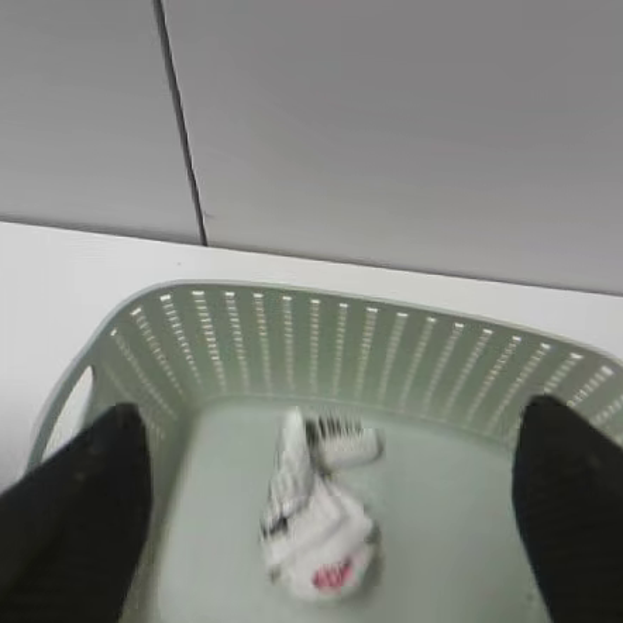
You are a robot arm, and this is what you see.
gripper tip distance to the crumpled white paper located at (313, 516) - 157 millimeters.
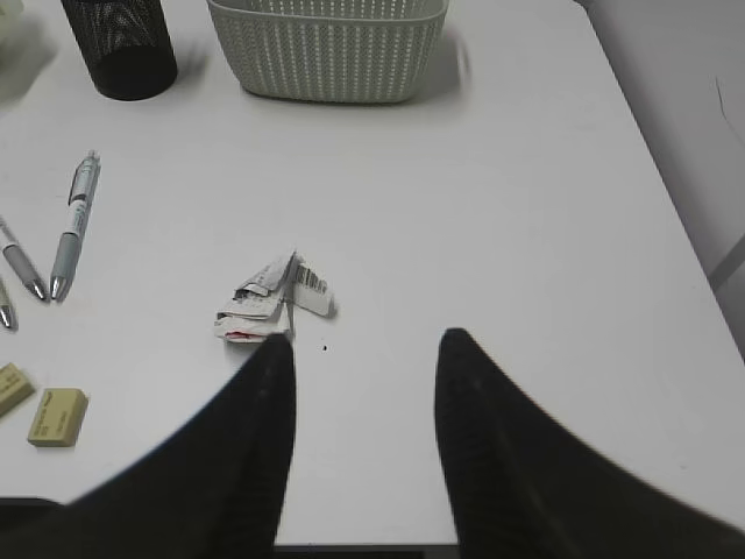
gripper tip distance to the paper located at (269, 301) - 252 millimeters.
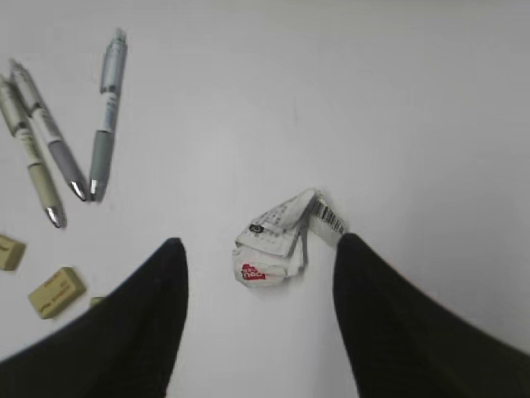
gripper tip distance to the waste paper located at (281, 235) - 146 millimeters.
